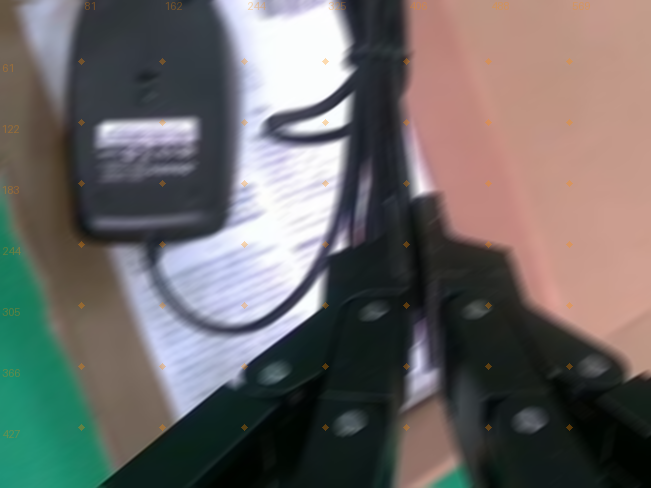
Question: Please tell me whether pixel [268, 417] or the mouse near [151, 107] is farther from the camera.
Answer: the mouse near [151, 107]

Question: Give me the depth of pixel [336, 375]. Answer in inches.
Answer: about 4.0 inches

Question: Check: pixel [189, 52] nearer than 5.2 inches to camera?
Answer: no

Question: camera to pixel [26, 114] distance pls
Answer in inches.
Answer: about 10.5 inches

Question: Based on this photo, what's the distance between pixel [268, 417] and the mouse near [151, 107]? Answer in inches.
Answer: about 7.5 inches

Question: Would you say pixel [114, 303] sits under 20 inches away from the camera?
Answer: yes

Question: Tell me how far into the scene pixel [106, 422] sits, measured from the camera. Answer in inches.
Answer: about 10.6 inches

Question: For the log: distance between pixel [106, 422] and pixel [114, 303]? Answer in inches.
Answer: about 1.7 inches

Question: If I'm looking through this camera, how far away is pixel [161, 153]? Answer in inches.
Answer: about 10.4 inches

